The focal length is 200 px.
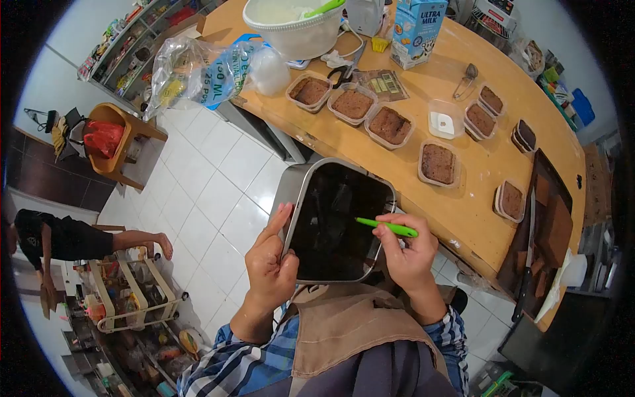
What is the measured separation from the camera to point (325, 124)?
37.5 cm

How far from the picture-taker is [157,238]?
1.204 metres

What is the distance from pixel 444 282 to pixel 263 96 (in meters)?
1.196

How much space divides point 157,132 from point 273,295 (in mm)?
1994

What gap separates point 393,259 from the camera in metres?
0.227

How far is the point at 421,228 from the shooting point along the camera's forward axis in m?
0.203

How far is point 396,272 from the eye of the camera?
0.747ft

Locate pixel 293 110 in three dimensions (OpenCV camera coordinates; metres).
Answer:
(-0.051, -0.186, 0.391)

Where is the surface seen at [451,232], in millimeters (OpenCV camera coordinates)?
(243, 59, 307)

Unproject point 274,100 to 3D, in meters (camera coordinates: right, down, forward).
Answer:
(-0.094, -0.219, 0.401)

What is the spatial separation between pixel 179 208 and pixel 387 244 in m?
1.502

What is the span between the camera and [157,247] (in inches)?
46.98

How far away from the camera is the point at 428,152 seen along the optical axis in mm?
294

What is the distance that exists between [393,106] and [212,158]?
1.313 meters

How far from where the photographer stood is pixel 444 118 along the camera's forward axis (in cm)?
33.5

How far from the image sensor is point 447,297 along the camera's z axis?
1.584 feet

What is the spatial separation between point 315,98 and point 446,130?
10.63 inches
